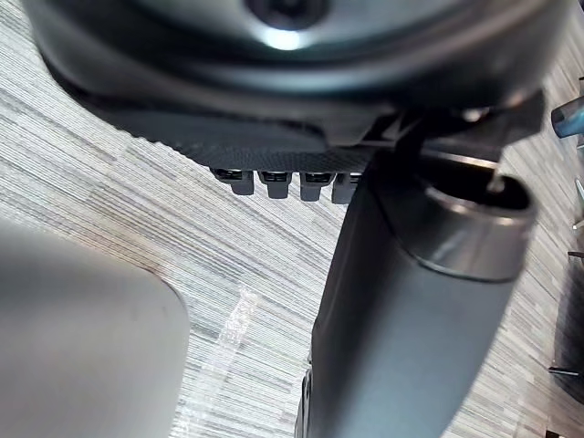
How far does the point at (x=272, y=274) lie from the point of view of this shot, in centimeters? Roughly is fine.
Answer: I'd estimate 63 cm.
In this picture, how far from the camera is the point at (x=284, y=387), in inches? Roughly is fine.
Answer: The depth is 25 in.
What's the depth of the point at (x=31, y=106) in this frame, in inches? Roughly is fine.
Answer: Roughly 18 in.
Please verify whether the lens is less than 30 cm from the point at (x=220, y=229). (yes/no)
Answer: no
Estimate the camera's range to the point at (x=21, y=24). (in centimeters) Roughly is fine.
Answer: The depth is 44 cm.
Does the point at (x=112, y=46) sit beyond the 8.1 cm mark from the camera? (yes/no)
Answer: no
